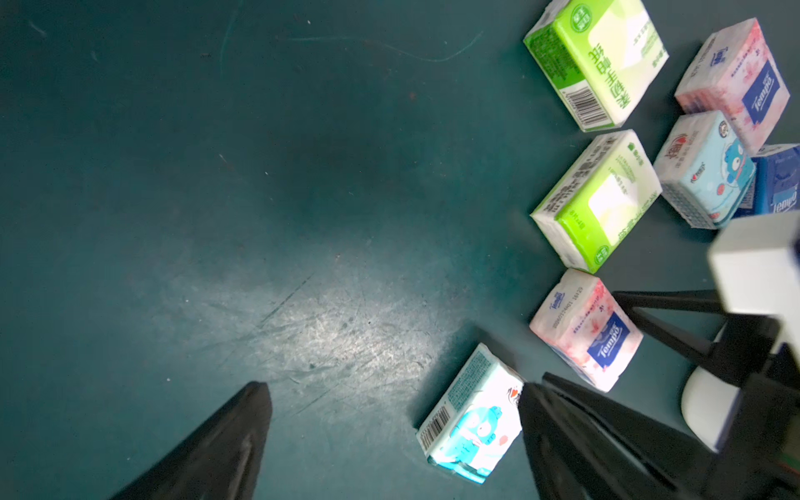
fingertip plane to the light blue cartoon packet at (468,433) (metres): 0.043
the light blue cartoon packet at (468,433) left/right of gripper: right
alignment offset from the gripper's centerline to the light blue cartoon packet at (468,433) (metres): right: 0.044, then down: 0.088
